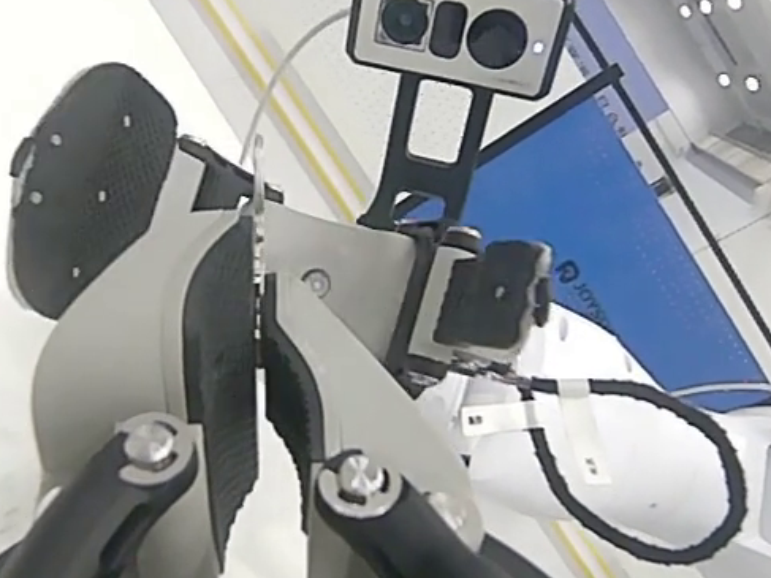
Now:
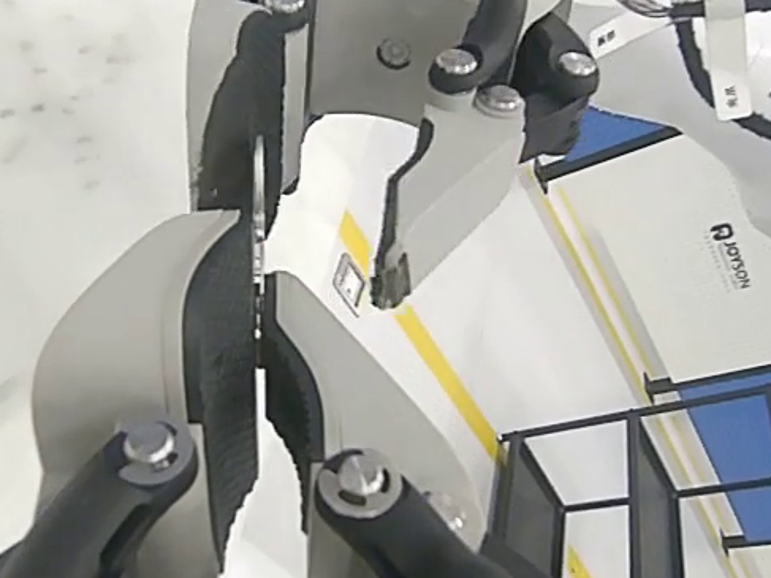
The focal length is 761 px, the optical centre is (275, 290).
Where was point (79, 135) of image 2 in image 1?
hidden
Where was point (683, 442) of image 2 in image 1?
out of view
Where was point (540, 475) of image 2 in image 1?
out of view
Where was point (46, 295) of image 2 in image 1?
out of view
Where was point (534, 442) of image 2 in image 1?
out of view
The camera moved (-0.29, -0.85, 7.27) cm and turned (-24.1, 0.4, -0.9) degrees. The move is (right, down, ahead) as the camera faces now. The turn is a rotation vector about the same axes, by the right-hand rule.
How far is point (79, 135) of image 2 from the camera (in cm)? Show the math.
Same point in image 1: hidden, so can't triangulate
Depth by eye ≈ 29.6 cm
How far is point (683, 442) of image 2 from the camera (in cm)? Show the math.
Same point in image 1: out of view, so can't triangulate
Depth by eye ≈ 468.8 cm
